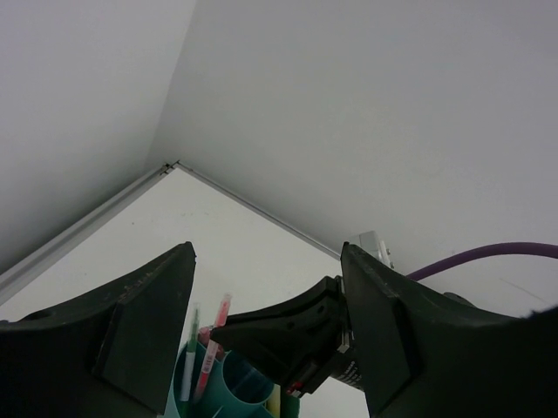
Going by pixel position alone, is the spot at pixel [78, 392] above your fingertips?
Nope.
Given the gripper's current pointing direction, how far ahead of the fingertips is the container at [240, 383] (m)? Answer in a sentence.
To be level with the container at [240, 383], the gripper must still advance 0.009 metres.
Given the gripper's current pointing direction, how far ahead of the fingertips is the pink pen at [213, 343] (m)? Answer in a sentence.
To be level with the pink pen at [213, 343], the gripper must still advance 0.033 metres.
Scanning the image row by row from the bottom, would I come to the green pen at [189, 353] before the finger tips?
Yep.
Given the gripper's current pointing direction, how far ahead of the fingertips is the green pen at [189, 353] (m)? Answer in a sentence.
To be level with the green pen at [189, 353], the gripper must still advance 0.034 metres.
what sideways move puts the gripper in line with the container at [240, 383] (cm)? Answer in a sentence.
To line the gripper up with the container at [240, 383], it needs to move 3.8 centimetres left.
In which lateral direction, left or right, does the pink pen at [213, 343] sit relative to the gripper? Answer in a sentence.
To line up with the pink pen at [213, 343], the gripper must shift left.
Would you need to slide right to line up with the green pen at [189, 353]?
nope
